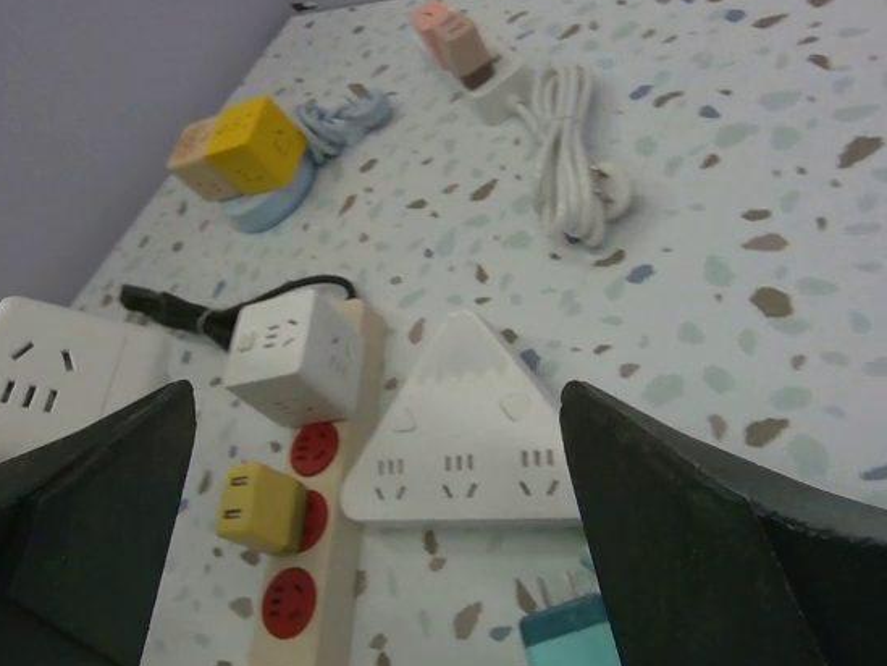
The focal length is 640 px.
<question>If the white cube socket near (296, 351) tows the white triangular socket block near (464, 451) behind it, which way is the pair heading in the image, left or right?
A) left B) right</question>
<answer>A)</answer>
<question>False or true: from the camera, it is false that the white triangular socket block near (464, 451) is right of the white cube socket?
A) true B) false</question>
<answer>B)</answer>
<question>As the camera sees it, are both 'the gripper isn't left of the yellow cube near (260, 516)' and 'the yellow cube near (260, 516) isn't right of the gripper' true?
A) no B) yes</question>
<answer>B)</answer>
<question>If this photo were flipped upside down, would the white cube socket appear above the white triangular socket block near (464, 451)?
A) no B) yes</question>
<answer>A)</answer>
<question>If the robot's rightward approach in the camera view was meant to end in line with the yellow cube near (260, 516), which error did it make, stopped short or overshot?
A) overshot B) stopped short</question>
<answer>A)</answer>
